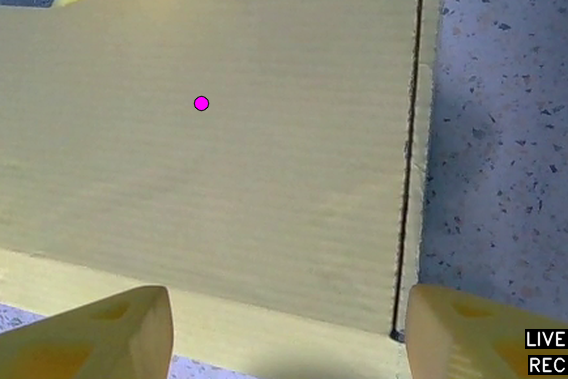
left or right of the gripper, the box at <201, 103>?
left
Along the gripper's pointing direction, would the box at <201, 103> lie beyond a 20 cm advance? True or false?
false
